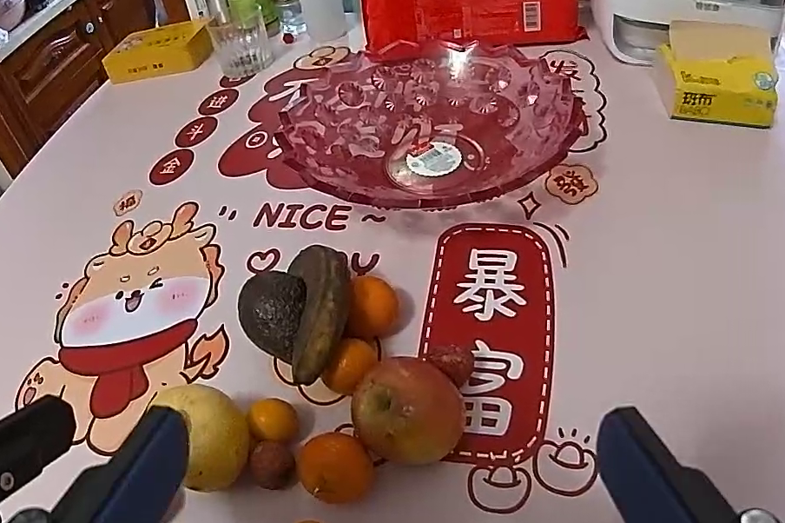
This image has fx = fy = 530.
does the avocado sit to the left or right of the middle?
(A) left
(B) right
(A)
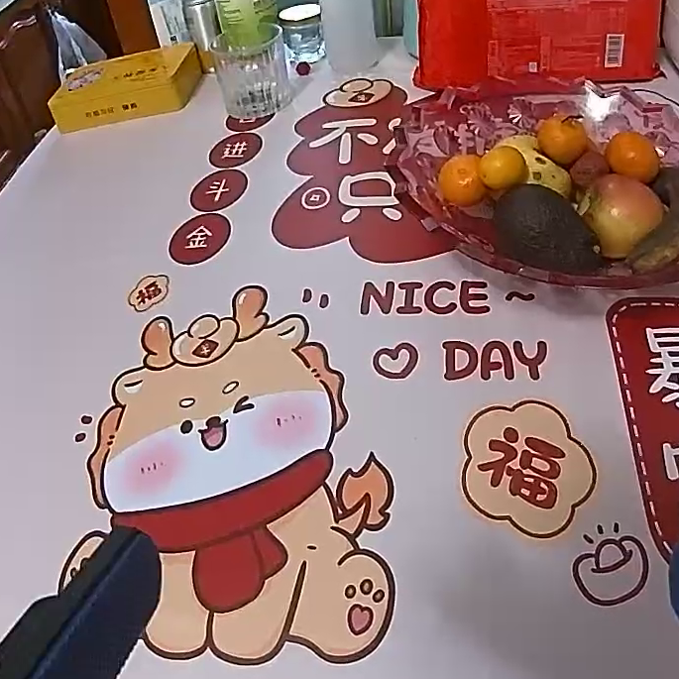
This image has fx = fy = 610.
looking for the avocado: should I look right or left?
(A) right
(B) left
(A)
